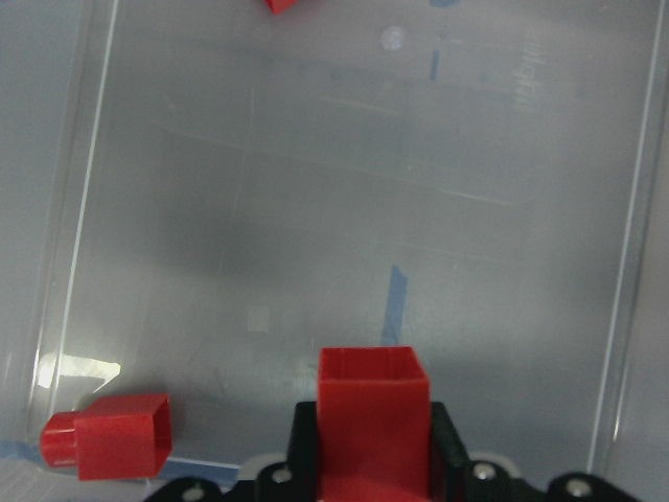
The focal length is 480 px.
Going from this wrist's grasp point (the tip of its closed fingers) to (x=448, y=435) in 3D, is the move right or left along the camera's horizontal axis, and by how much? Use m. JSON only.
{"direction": "right", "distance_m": 0.018}

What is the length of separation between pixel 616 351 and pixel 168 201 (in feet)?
0.90

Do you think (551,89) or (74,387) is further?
(551,89)

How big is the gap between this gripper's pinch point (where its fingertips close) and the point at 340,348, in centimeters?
3.0

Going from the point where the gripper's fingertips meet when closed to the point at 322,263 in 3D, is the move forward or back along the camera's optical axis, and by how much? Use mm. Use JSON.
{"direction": "forward", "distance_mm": 110}

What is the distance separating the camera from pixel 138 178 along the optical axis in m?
0.26

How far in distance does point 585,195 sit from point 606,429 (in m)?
0.14

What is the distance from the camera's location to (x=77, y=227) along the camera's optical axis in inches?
10.19

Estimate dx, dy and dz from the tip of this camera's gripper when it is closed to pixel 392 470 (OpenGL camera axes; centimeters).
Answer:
(0.3, -0.3, 2.6)

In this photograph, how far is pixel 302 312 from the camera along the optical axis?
270 millimetres

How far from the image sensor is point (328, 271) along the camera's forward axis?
0.887ft

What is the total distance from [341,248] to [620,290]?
0.551 ft

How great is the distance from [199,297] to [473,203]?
163mm

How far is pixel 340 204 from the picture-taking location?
0.27 metres

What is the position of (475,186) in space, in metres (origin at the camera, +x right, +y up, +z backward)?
(0.078, 0.036, -0.277)

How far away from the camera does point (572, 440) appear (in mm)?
286

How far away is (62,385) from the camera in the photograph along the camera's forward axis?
25.9 cm

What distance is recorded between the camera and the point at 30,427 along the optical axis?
25.9 centimetres

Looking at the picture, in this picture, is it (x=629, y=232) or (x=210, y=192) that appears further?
(x=629, y=232)

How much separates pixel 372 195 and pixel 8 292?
7.97 inches

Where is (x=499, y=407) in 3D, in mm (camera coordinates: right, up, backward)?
(93, -91, -281)

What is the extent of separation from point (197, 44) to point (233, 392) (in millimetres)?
191

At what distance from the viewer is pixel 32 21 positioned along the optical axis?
0.25m

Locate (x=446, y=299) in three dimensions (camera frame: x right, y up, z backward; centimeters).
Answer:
(6.2, -2.8, -27.7)
